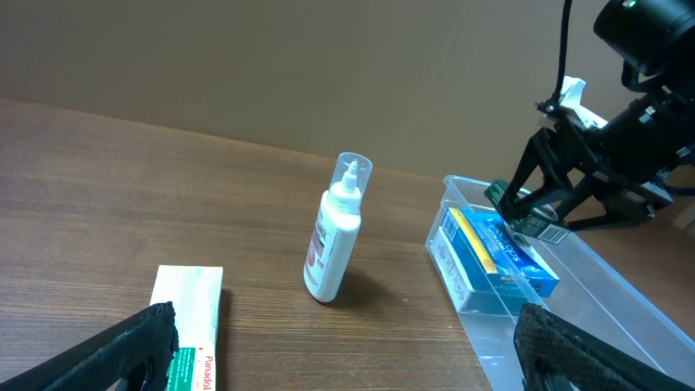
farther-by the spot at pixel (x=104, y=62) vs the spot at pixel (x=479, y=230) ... 11.8 centimetres
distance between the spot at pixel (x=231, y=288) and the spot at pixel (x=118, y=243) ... 11.6 centimetres
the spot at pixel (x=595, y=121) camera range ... 33.4 centimetres
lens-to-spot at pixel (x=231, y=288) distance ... 31.7 centimetres
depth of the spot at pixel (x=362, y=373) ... 28.0 centimetres
